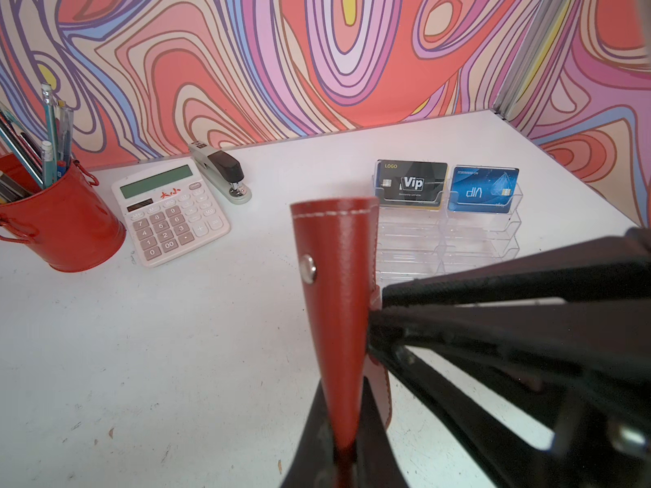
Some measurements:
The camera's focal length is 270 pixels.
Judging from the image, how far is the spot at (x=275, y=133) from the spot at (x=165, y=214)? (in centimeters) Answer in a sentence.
Measured in 3D, the distance from the spot at (x=275, y=133) to the spot at (x=165, y=214) is 28.5 cm.

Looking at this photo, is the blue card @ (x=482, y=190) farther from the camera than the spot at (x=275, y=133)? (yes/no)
No

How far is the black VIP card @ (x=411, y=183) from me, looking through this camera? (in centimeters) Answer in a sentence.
From the look of it, the black VIP card @ (x=411, y=183) is 34.9 cm from the camera.

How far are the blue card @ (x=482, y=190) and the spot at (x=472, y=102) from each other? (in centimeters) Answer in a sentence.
Measured in 3D, the distance from the blue card @ (x=482, y=190) to the spot at (x=472, y=102) is 47.1 cm.

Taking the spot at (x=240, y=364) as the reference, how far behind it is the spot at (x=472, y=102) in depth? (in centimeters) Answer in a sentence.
From the camera, the spot at (x=472, y=102) is more distant than the spot at (x=240, y=364) by 37.6 cm.

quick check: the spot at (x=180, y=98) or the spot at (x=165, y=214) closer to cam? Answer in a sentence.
Between the spot at (x=165, y=214) and the spot at (x=180, y=98), the nearer to the camera turns out to be the spot at (x=165, y=214).

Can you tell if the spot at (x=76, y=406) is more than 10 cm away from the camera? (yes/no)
Yes

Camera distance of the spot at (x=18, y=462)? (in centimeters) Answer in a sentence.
From the lens, the spot at (x=18, y=462) is about 26.4 cm away.

